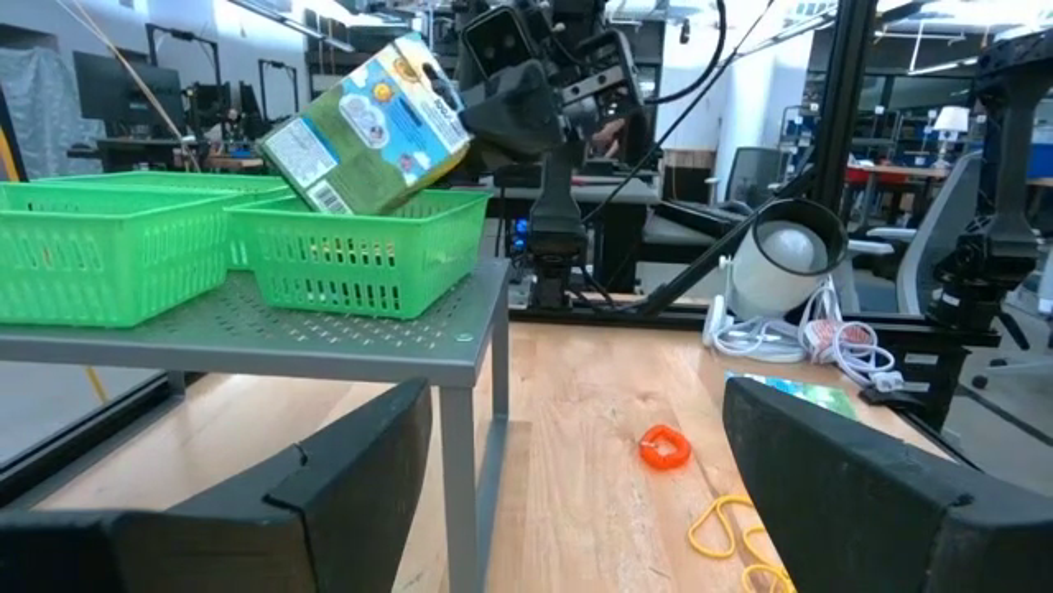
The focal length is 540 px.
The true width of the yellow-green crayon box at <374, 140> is 10 cm.
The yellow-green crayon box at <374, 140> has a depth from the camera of 31 cm.
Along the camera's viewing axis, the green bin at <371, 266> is 29 cm out.
